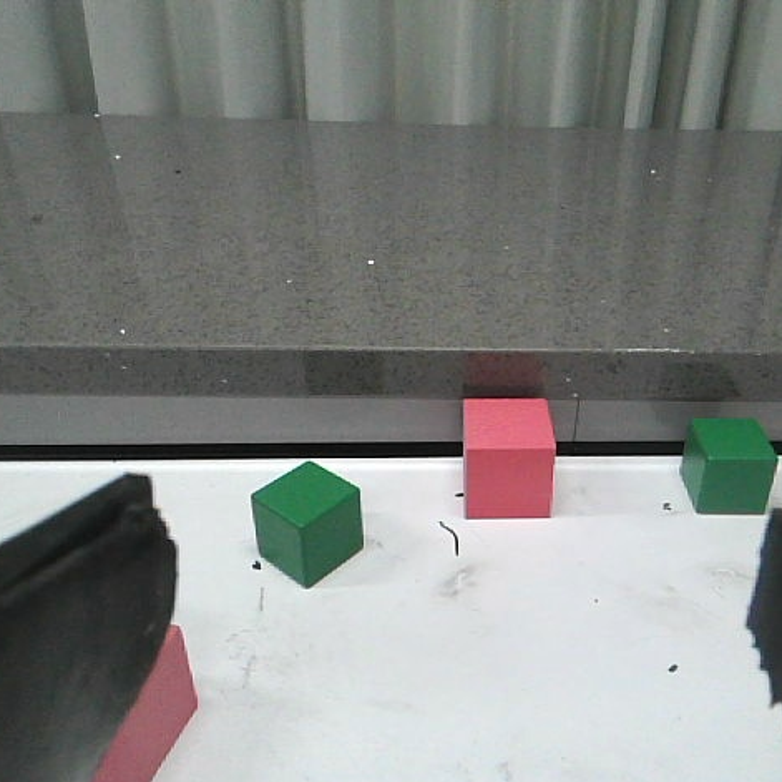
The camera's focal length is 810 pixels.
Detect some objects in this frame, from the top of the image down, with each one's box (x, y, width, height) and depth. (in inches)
- red block: [463, 398, 93, 120], 20.9 in
- green block: [681, 418, 96, 97], 21.5 in
- green block: [252, 462, 112, 126], 18.9 in

